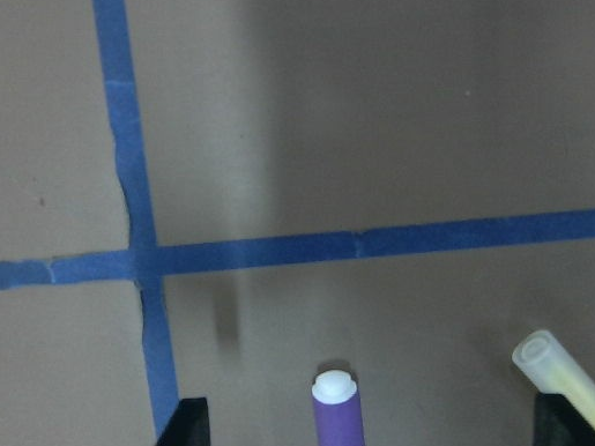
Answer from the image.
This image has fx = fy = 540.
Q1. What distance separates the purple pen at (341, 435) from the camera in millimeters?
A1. about 185mm

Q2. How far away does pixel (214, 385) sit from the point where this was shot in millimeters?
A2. about 190mm

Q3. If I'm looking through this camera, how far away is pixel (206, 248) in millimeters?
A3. about 181mm

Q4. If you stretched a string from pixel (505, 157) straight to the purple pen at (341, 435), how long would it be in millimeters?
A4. about 109mm

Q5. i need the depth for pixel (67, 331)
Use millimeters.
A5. about 188mm

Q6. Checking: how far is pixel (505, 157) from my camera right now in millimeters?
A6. about 172mm

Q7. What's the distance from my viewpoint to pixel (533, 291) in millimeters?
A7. about 180mm

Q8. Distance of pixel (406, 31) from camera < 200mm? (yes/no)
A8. yes

